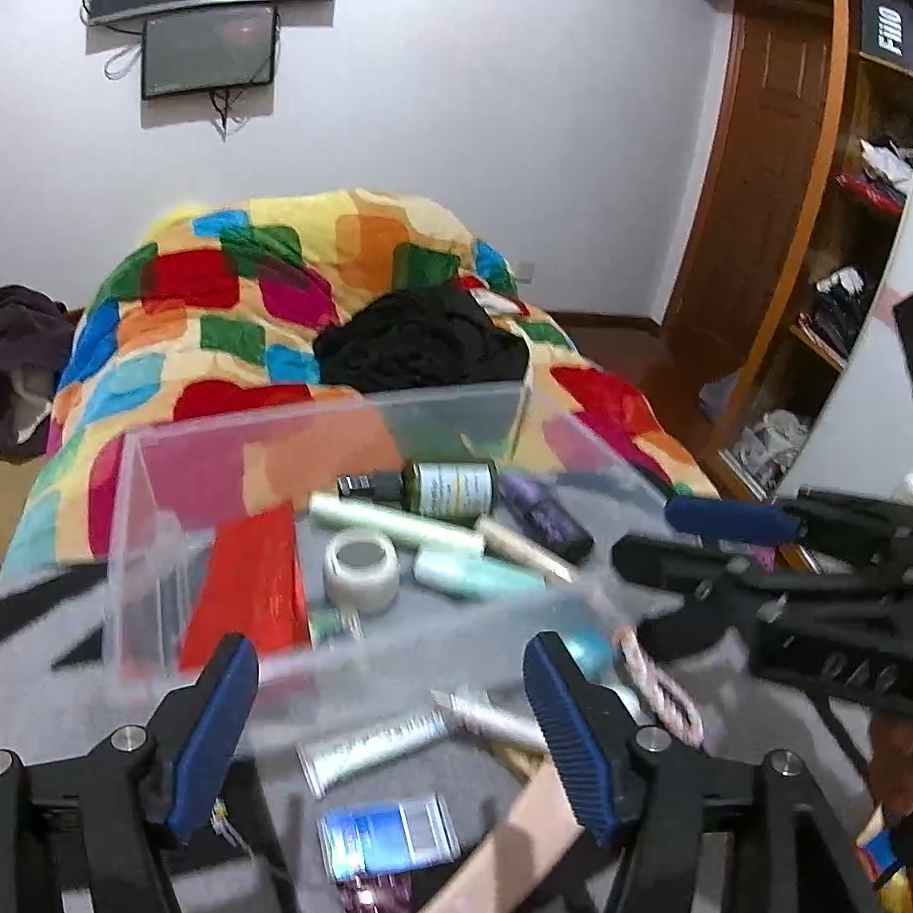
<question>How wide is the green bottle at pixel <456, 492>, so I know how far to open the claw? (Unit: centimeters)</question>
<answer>Just about 3.0 cm.</answer>
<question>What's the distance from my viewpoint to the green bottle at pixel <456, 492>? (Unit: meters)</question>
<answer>Roughly 0.286 m from the viewpoint.</answer>
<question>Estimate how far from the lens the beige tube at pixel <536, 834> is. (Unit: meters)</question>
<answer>0.154 m from the camera.</answer>
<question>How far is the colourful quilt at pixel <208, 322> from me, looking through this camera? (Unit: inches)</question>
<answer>It's about 24.9 in away.</answer>
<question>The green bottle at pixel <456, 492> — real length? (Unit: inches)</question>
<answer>My estimate is 3.8 in.</answer>
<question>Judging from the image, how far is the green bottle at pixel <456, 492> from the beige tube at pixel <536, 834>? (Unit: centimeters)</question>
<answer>About 19.0 cm apart.</answer>
